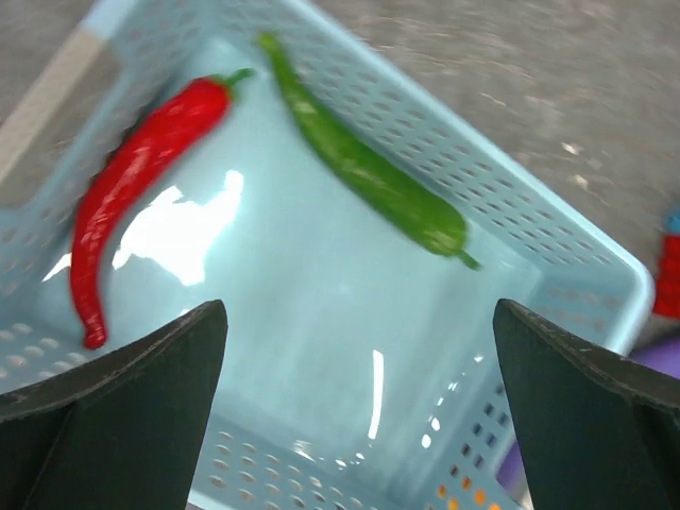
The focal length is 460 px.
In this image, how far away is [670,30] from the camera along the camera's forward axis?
33.7 centimetres

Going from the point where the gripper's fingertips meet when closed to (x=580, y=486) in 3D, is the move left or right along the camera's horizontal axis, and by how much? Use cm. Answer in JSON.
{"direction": "right", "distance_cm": 4.1}

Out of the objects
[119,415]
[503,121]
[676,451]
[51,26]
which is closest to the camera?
[676,451]

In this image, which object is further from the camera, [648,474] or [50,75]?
[50,75]

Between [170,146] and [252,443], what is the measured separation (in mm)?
173

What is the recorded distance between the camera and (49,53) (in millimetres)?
260

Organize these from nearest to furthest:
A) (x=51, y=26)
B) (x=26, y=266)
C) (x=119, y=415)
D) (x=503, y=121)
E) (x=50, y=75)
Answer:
(x=119, y=415) → (x=50, y=75) → (x=26, y=266) → (x=51, y=26) → (x=503, y=121)

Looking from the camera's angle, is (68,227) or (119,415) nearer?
(119,415)

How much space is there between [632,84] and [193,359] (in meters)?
0.368

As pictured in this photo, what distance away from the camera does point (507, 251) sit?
0.308 metres

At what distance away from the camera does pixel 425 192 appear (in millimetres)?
273

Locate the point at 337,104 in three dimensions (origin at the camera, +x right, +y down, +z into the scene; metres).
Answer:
(-0.001, -0.087, 0.268)

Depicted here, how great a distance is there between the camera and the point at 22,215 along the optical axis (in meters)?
0.208

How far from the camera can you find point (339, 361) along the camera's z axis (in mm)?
290

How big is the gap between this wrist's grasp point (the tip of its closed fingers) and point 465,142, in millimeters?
121

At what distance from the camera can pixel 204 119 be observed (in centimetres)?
25.1

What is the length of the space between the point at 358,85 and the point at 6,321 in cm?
21.1

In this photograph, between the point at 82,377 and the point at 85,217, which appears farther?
the point at 85,217

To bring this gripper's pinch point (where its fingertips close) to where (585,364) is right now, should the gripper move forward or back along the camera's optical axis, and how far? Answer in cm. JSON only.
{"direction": "back", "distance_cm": 6.0}

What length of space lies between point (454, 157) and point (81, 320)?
22.1 centimetres

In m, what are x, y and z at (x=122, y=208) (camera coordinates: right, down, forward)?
(-0.114, -0.024, 0.248)

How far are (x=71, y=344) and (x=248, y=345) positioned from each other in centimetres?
9.2

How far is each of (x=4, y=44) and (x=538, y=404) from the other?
31.1cm

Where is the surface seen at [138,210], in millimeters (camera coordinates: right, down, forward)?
(-114, -25, 267)

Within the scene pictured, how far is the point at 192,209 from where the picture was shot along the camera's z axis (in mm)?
273

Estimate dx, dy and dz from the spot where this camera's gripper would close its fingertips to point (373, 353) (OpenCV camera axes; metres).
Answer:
(0.015, 0.044, 0.145)

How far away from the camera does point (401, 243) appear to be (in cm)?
29.7
